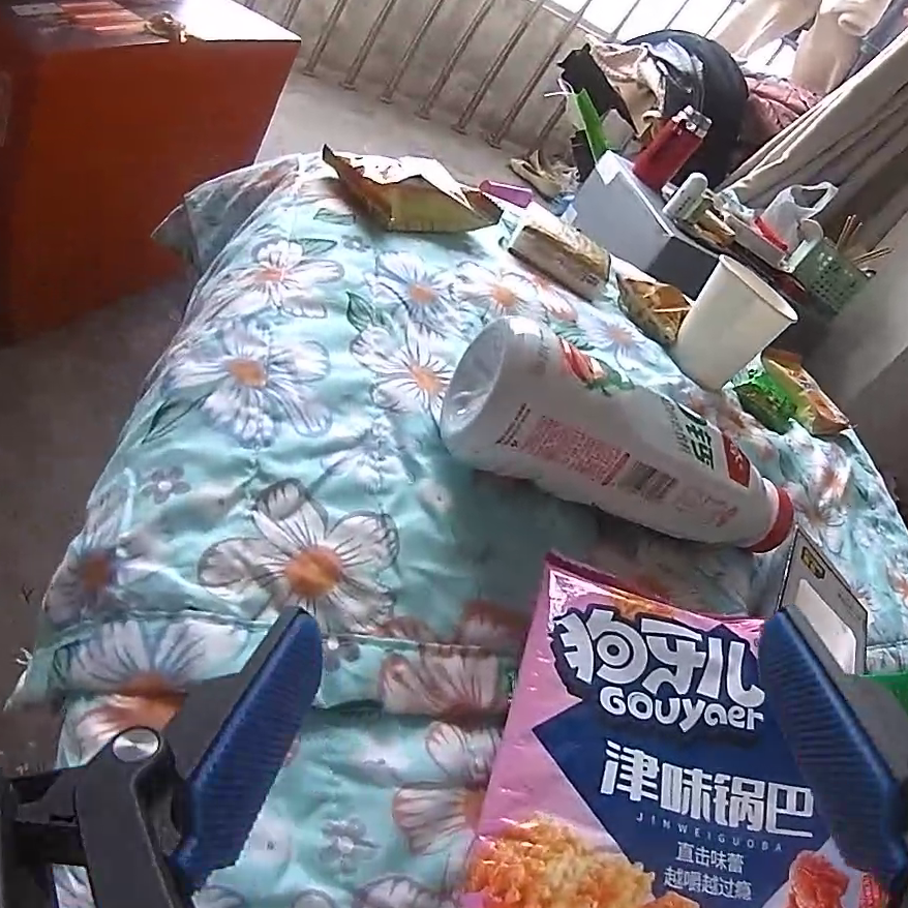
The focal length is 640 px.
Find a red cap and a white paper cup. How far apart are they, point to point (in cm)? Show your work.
Red cap: pixel (777, 535), depth ≈ 33.2 cm
White paper cup: pixel (736, 315), depth ≈ 42.6 cm
Difference across the image ≈ 14.2 cm
Depth difference = 42.6 − 33.2 = 9.4 cm
Distance = √(difference across the image² + depth difference²) = √(14.2² + 9.4²) = 17.0 cm
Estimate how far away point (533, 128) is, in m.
2.180
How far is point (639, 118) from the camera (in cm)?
146.5
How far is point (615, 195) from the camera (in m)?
1.218
